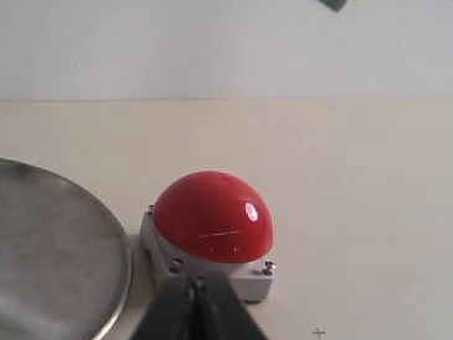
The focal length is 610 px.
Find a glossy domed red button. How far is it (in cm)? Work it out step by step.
Position in the image: (211, 215)
Edges: (153, 216), (270, 216)
Apparent size = 270 - 153 = 117 px
Physical size ≈ 8.8 cm
Distance = focal length · physical size / apparent size = 610 · 8.8 / 117 = 45.9 cm
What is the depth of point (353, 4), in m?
0.772
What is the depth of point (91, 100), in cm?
70.5
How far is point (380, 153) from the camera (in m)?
0.720
